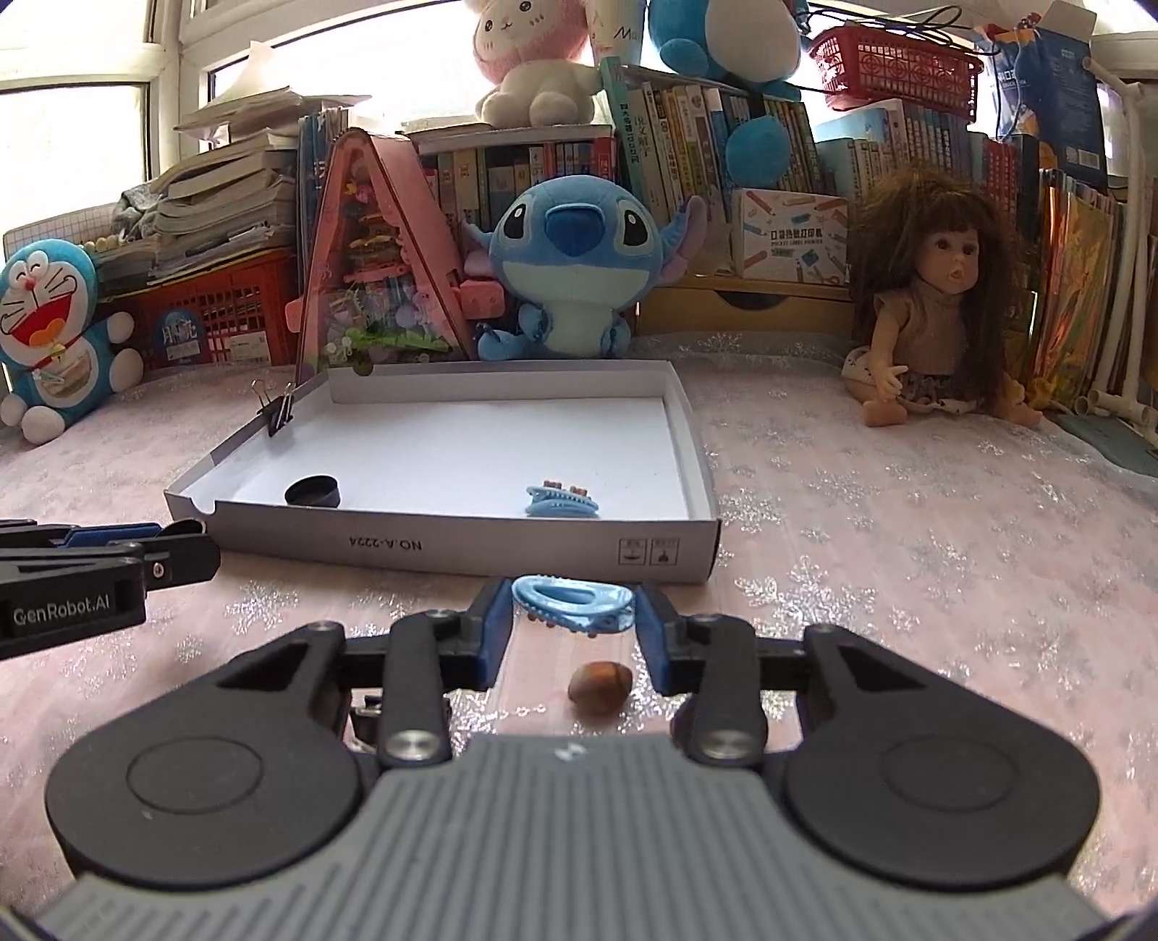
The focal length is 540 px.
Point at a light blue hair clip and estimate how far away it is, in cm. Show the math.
Pixel: (588, 609)
Opposite edges: (569, 630), (576, 579)
Apparent span = √((576 − 569)² + (630 − 579)²) = 51 px
True span ≈ 1.4 cm
Depth = focal length × true span / apparent span = 540 × 1.4 / 51 = 14.8 cm
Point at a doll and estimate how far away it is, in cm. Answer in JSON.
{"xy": [931, 250], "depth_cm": 37.2}
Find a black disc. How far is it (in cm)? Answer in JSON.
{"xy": [311, 491], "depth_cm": 30.3}
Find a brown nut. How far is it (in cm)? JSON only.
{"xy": [601, 688], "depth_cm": 17.9}
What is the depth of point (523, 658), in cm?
20.6
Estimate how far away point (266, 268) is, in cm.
50.3
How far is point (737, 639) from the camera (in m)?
0.086
